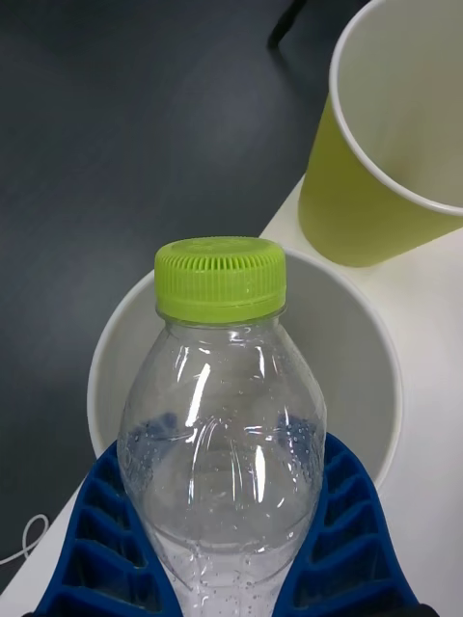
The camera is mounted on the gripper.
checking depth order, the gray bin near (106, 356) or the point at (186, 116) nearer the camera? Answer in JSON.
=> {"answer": "gray bin near (106, 356)"}
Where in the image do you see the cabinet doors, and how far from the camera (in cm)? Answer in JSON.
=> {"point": null, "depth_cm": null}
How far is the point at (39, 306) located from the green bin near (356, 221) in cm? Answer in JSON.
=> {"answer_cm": 114.2}
